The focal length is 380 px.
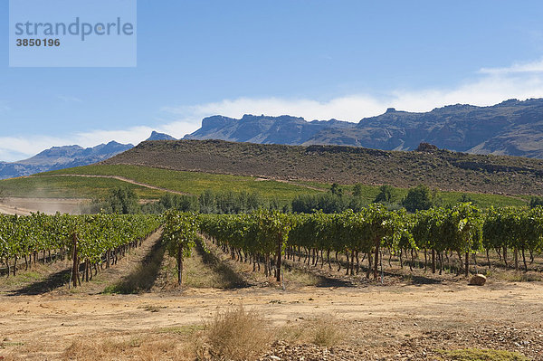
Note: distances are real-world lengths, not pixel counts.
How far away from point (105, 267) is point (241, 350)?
30.0m

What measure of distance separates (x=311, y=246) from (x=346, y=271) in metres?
4.47

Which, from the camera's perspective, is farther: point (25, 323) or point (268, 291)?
point (268, 291)

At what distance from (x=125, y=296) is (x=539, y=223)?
2945cm

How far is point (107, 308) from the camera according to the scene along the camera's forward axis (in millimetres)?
19062

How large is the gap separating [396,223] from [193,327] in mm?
17128

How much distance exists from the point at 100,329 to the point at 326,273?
65.6 ft

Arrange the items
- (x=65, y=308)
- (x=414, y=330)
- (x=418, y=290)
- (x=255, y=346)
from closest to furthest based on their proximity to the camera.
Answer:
(x=255, y=346), (x=414, y=330), (x=65, y=308), (x=418, y=290)

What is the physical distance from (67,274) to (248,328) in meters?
24.7

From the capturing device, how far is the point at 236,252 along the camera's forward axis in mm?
43656

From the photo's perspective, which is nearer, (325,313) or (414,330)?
(414,330)

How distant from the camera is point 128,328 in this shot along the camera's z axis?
13.6m

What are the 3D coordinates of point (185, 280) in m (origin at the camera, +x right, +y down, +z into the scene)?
(-6.27, 7.29, 27.55)

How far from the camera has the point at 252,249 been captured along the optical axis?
101ft

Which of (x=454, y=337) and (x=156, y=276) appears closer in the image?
(x=454, y=337)

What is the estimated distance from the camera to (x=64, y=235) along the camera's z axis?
29734 mm

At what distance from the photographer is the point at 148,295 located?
23.4 meters

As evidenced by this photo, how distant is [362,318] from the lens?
14.3 meters

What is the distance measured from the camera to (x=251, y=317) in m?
10.9

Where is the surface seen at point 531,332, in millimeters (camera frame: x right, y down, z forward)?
(7597, 4439, 11078)

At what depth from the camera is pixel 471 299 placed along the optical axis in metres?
19.0

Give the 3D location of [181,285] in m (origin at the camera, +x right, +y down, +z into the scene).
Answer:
(-6.13, 7.15, 25.84)

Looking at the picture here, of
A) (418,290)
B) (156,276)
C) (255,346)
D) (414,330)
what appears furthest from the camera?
(156,276)
